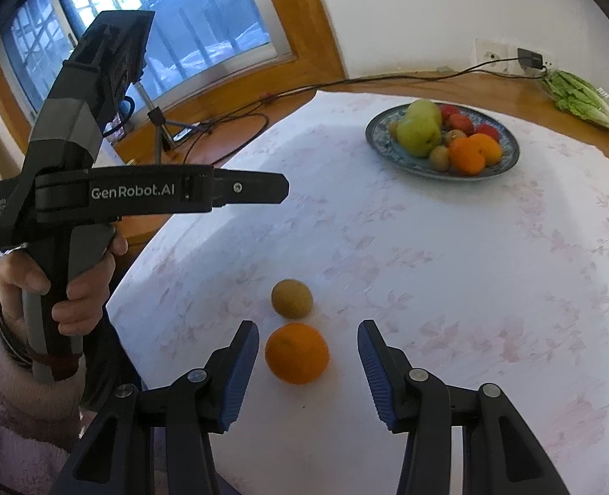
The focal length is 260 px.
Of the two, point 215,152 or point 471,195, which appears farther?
point 215,152

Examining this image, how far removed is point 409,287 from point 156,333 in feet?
0.708

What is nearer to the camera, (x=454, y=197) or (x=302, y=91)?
(x=454, y=197)

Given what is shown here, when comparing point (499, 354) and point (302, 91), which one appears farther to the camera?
point (302, 91)

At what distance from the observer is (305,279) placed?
0.616 feet

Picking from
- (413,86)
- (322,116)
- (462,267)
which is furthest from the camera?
(413,86)

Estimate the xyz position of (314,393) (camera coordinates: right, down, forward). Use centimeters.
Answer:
(0.6, 8.6, 13.5)

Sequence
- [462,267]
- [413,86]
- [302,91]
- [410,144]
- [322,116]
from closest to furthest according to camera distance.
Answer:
1. [462,267]
2. [410,144]
3. [322,116]
4. [413,86]
5. [302,91]

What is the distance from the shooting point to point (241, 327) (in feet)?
0.358

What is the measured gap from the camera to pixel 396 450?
3.88 inches

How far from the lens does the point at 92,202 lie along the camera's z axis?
0.071 metres

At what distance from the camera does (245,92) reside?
548mm

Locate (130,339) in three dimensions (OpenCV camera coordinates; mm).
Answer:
(-176, 90, 203)

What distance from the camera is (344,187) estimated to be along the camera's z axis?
0.782 feet

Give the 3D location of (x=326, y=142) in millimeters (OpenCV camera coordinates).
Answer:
(28, -134, 306)

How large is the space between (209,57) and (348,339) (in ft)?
3.168

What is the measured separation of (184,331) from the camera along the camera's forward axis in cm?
19.0

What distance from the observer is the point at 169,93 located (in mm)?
641

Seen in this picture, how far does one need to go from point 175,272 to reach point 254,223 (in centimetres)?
9.7

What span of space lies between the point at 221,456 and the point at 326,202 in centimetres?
22.2

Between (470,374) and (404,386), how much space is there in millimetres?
79

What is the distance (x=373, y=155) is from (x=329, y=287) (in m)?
0.163

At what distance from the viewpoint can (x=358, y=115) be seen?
13.34 inches
